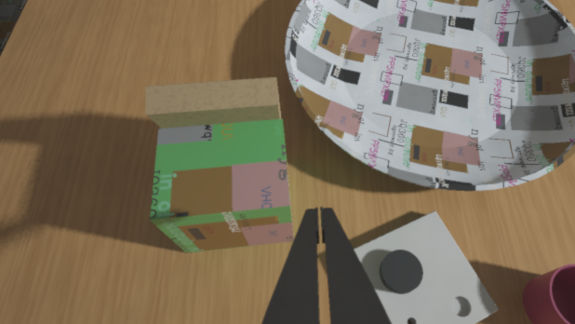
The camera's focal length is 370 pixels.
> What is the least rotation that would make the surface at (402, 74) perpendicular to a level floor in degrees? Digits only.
90
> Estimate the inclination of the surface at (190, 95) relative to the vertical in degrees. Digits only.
76
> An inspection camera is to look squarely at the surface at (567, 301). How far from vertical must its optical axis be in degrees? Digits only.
0
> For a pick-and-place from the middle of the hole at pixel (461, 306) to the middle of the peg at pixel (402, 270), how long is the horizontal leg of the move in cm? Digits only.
4.1
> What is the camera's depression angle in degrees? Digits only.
62
